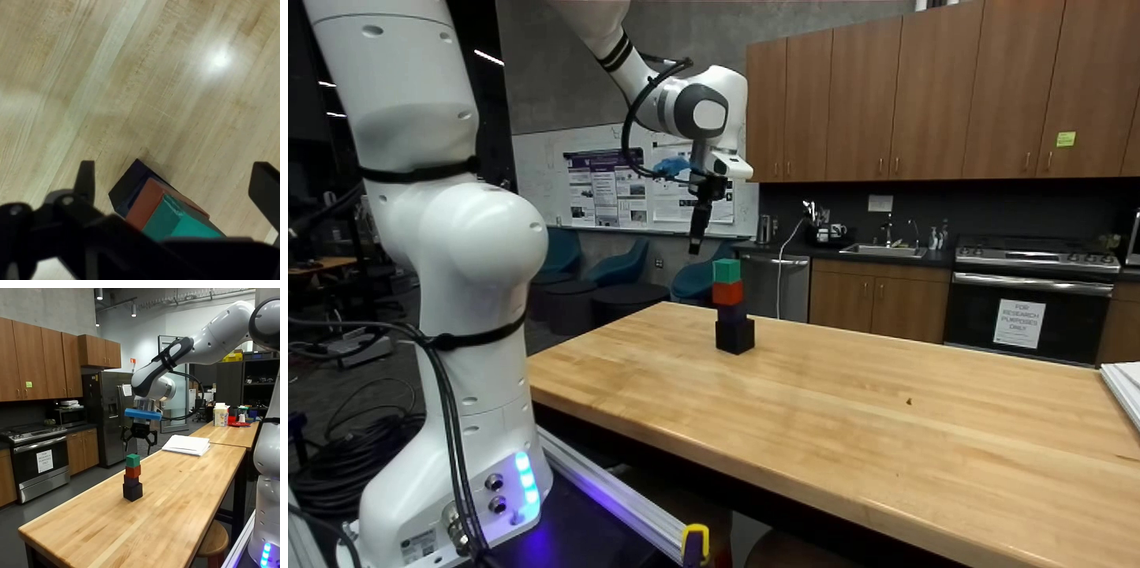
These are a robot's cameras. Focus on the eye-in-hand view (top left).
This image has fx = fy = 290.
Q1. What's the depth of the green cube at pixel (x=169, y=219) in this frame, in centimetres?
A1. 21.5

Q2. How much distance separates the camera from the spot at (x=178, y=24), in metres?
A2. 0.399

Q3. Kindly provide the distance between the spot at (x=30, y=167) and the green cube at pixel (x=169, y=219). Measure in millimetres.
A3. 238

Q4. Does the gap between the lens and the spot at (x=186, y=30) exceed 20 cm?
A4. yes

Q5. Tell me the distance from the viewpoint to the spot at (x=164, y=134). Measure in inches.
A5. 16.4

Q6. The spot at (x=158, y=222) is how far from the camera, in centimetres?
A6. 22.8

